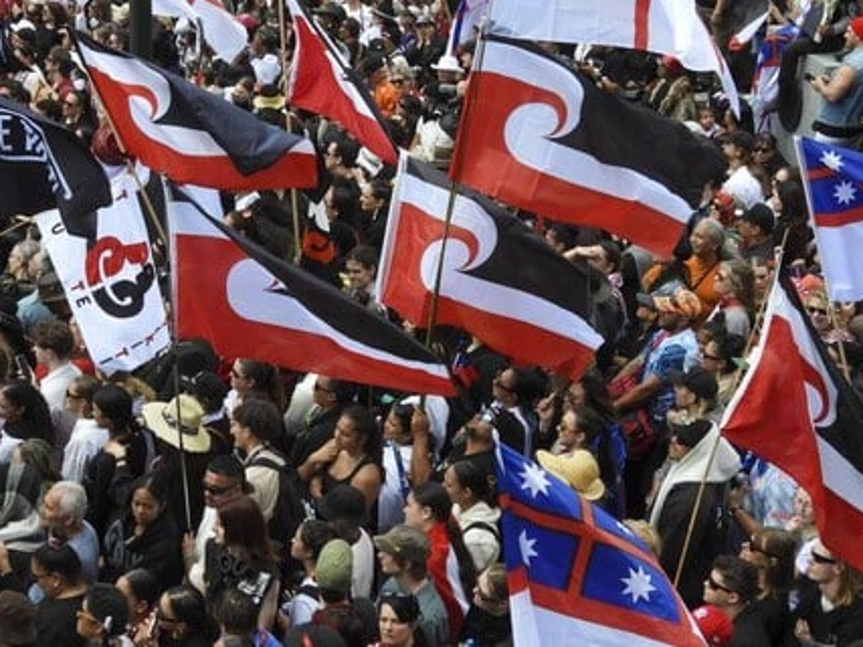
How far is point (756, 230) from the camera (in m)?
10.219
